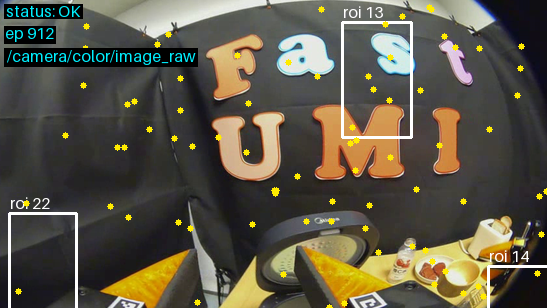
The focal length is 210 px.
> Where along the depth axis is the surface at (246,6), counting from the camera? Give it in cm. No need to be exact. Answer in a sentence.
The surface at (246,6) has a depth from the camera of 86 cm.
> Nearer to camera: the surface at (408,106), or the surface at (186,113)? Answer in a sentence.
Of the surface at (186,113) and the surface at (408,106), the one nearer the lens is the surface at (408,106).
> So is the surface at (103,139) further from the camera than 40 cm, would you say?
Yes.
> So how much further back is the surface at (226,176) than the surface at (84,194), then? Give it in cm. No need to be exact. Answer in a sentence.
Along the optical axis, the surface at (226,176) is offset behind the surface at (84,194) by 57 cm.
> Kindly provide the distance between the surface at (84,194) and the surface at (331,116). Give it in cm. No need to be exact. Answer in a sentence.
The 3D distance between the surface at (84,194) and the surface at (331,116) comes to 92 cm.
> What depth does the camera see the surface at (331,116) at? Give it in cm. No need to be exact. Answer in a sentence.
The surface at (331,116) lies at roughly 77 cm from the camera.
